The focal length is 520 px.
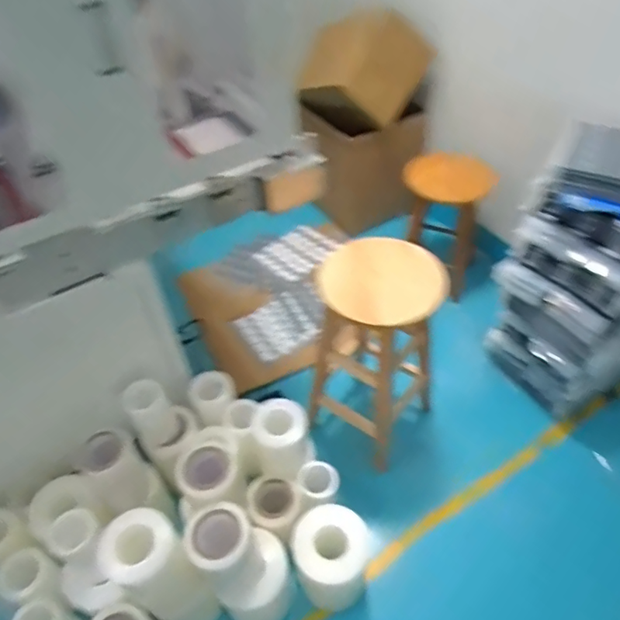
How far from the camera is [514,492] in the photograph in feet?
4.77

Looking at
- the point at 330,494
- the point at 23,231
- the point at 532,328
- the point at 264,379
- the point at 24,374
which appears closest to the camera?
the point at 23,231

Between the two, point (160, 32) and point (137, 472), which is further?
point (137, 472)

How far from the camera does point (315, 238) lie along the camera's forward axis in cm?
218.4

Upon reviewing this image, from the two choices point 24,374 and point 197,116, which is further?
point 197,116

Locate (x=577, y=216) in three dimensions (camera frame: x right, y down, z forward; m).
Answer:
(0.641, -0.223, 1.255)

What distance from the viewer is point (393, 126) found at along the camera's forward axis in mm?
1880

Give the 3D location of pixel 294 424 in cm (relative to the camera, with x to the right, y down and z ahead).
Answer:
(-3.8, 27.9, 127.0)

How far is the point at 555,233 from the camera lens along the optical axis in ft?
4.34

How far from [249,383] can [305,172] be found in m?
0.81

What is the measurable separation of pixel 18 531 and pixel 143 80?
1056 mm

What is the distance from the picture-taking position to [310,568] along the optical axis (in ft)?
3.76

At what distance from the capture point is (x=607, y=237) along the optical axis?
1.21 metres

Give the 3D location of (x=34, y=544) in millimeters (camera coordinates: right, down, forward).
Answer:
(-653, 556, 1223)

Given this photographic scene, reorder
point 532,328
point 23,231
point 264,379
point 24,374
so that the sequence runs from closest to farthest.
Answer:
point 23,231, point 24,374, point 532,328, point 264,379

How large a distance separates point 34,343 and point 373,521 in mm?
983

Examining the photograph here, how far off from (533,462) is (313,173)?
3.377 feet

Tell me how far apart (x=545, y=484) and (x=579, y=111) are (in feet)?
3.44

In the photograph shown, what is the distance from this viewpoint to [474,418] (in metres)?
1.64

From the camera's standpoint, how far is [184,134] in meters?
1.10

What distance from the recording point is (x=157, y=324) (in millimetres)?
1303

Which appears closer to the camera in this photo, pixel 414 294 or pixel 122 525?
pixel 122 525

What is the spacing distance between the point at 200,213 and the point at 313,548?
78.6cm
